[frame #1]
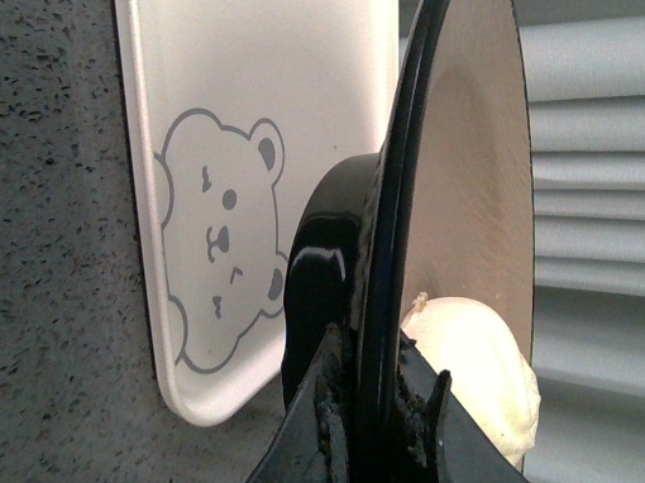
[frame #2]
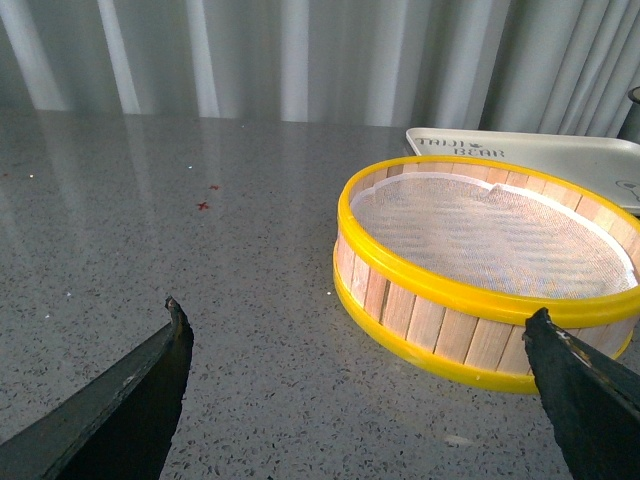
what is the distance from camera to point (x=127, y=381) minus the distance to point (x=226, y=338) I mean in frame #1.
about -4.9 cm
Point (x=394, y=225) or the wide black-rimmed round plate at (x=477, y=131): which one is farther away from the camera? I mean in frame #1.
the wide black-rimmed round plate at (x=477, y=131)
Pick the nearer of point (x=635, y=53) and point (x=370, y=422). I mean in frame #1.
point (x=370, y=422)
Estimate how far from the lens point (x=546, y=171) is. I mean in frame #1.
about 39.1 cm
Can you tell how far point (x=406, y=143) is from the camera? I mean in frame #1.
about 7.9 cm
